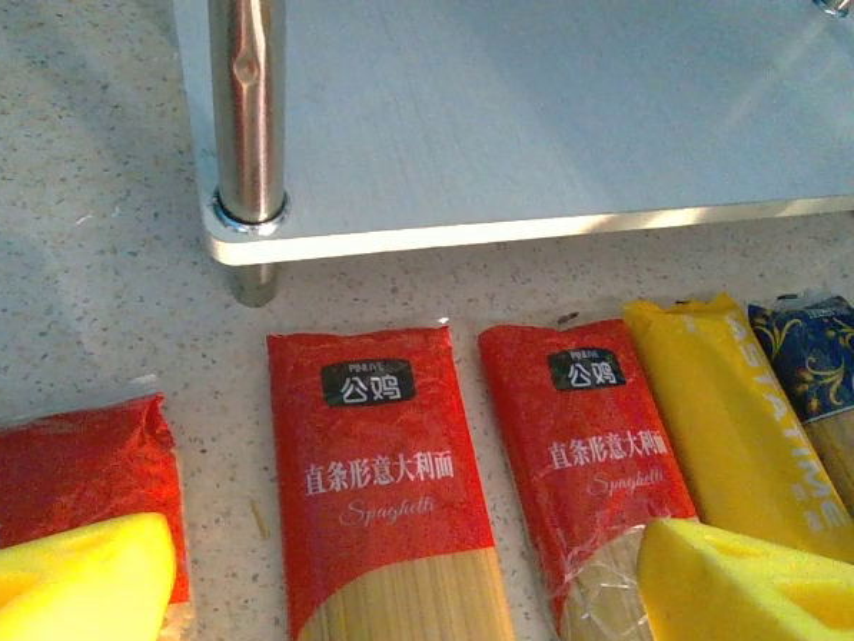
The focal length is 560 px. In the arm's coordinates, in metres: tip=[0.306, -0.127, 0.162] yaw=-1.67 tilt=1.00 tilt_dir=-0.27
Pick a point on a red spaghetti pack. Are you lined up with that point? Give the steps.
Red spaghetti pack: at (384, 472)
Going straight down, the gripper lands at: (317, 599)
Gap right in the picture: about 0.022 m
Gap up in the picture: about 0.047 m
Picture right, in the arm's axes = (cos(yaw), sin(yaw)) = (cos(-1.67), sin(-1.67)) = (-0.099, -0.995)
Picture up, in the arm's axes = (-sin(yaw), cos(yaw)) = (0.995, -0.099)
Move = gap right * picture right + gap up * picture up = 0.022 * (-0.099, -0.995) + 0.047 * (0.995, -0.099) = (0.045, -0.027) m
Goal = tip + move = (0.306, -0.127) + (0.045, -0.027) = (0.351, -0.154) m
Length of the move = sqrt(0.045^2 + (-0.027)^2) = 0.052 m
Lined up (within 0.02 m)? 0.052 >= 0.02, so no
